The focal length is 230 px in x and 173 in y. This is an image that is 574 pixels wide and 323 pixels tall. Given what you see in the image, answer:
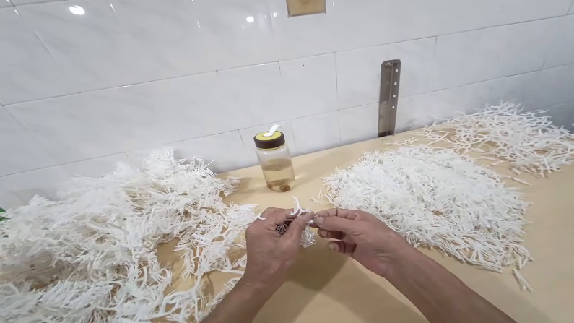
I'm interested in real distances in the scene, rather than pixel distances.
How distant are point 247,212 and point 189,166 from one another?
0.887 feet

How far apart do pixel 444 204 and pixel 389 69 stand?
0.462 m

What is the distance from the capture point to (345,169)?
1.914 feet

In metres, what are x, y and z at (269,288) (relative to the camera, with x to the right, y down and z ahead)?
(-0.022, 0.200, 0.291)

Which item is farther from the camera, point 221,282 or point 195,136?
point 195,136

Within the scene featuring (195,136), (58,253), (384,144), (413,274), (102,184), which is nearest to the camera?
(413,274)

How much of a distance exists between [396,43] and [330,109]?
0.899 ft

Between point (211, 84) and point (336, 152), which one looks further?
point (336, 152)

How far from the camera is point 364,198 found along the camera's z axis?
45.8 cm

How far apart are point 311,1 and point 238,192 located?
0.599m

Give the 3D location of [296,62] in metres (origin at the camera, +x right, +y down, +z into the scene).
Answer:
(0.023, -0.322, 0.537)

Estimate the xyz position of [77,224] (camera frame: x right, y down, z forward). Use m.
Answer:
(-0.335, 0.132, 0.357)

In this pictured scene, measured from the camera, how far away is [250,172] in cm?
64.7

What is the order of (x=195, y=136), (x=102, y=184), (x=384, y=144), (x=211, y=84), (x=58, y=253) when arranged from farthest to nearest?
(x=384, y=144) > (x=195, y=136) > (x=211, y=84) > (x=102, y=184) > (x=58, y=253)

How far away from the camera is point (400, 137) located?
73.0 cm

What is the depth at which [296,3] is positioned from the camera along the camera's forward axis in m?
0.454

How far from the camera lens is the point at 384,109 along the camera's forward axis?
70.8cm

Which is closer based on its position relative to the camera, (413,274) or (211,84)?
(413,274)

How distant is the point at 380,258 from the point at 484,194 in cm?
28.9

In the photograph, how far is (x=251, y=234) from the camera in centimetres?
31.9

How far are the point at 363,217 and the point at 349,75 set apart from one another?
1.607ft

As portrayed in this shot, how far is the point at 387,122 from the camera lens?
28.94 inches

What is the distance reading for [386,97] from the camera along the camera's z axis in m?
0.677
